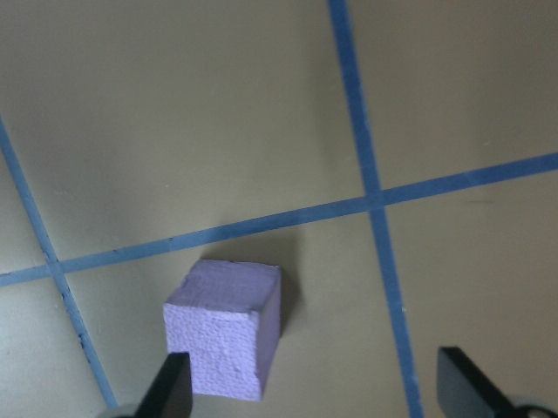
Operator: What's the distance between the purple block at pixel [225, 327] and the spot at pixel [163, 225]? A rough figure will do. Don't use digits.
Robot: Ninety-three millimetres.
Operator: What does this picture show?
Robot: A pinkish-purple block sits on a pale surface crossed by blue lines, with dark gripper tips at the bottom edge.
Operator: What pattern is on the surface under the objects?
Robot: Blue lines cross it to form a grid.
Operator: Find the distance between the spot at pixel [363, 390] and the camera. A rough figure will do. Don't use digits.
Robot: Two hundred eighty-six millimetres.
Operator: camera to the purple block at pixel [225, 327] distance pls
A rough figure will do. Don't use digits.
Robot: Two hundred sixteen millimetres.
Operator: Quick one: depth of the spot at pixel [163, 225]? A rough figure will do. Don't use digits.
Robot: Two hundred seventy-four millimetres.
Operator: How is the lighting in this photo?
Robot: Dim, with soft shadows
